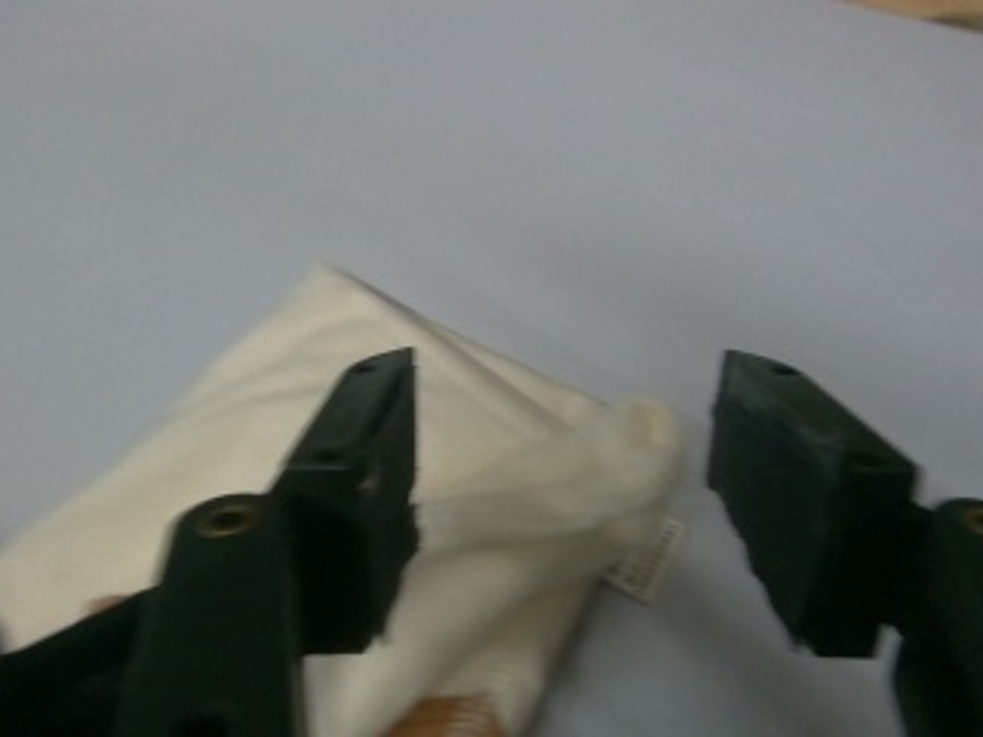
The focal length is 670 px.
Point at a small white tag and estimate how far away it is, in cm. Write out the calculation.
Location: (634, 575)
Opposite edges: (624, 591), (683, 532)
Size in the image = √((683 - 624)² + (591 - 532)²) = 83 px
Physical size ≈ 1.8 cm
Depth = focal length · physical size / size in the image = 670 · 1.8 / 83 = 14.5 cm
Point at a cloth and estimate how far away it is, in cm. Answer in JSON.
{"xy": [548, 465], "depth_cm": 14.1}
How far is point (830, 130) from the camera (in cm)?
19.2
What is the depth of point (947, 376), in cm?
14.9
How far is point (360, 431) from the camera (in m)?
0.08
